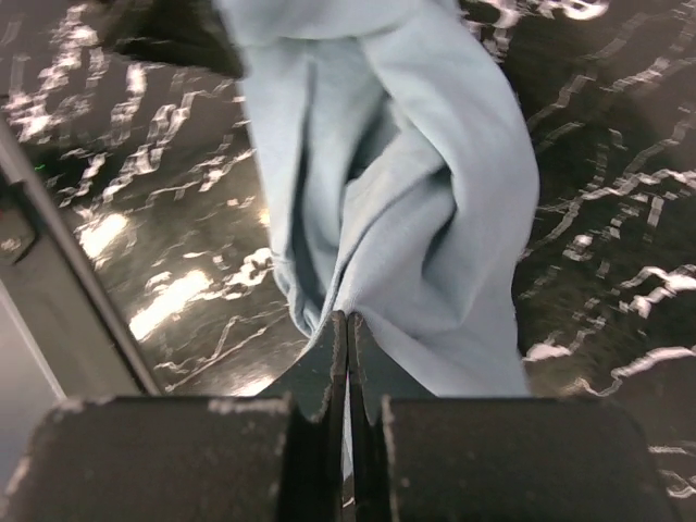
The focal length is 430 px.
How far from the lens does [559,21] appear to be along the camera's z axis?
10.80 inches

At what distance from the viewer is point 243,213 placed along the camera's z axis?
38.9 cm

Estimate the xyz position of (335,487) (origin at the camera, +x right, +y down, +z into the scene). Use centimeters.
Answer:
(-0.3, 3.4, 6.4)

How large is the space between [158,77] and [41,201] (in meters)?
0.224

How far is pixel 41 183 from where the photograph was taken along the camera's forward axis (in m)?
0.485

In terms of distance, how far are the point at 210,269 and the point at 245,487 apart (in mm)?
405

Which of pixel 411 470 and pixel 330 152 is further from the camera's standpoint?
pixel 330 152

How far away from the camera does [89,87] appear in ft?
1.424

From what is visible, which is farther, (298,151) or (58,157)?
(58,157)

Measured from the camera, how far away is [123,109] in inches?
16.60

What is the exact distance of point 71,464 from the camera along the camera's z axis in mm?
31

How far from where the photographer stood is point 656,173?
0.268m

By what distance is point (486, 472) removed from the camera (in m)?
0.031

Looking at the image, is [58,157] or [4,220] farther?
[4,220]

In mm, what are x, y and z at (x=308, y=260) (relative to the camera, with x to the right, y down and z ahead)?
(-34, -4, 327)

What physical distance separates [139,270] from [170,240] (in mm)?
57

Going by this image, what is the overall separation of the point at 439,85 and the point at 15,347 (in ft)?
2.021
